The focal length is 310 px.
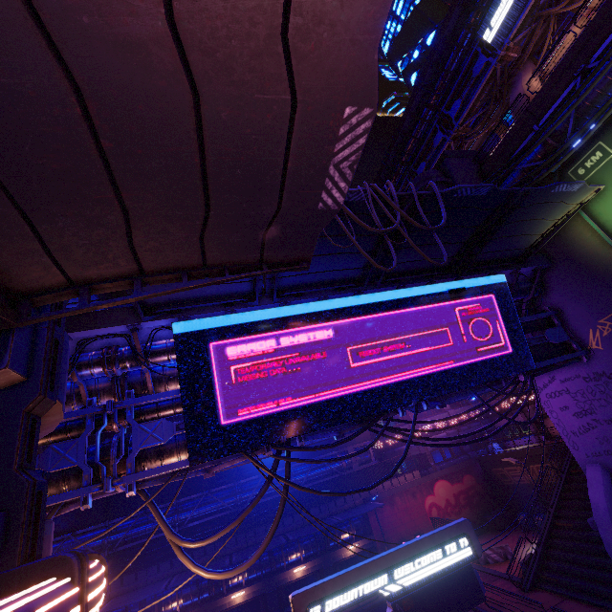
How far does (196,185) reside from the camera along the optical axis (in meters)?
3.40

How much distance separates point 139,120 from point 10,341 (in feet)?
10.6

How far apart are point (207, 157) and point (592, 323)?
18222 millimetres

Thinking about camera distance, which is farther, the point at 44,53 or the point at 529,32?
the point at 529,32

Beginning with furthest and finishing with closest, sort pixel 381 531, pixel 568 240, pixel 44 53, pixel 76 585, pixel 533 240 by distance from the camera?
pixel 381 531 → pixel 568 240 → pixel 533 240 → pixel 76 585 → pixel 44 53

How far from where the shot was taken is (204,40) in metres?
2.36

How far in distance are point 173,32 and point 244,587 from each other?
33.8 m

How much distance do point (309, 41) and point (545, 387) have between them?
20339mm

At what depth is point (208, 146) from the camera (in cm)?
307

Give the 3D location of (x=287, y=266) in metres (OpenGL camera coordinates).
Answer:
(-0.31, 0.66, -5.10)

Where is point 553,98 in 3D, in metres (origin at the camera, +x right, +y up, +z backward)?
(13.67, 11.45, -16.92)

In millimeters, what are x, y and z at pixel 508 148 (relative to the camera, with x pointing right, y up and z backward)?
(13002, 10113, -19672)

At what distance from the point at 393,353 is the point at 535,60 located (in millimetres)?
40037

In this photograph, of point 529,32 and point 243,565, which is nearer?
point 243,565

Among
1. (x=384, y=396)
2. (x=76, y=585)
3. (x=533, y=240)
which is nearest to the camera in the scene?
(x=76, y=585)

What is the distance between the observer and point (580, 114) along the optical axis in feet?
45.3

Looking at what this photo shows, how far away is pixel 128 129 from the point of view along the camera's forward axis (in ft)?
8.98

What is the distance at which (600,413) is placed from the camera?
14414 mm

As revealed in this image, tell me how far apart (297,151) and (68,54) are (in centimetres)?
199

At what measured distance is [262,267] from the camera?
4891mm

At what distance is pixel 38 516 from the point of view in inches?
139

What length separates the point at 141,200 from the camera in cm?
336

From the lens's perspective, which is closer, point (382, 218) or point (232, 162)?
point (232, 162)
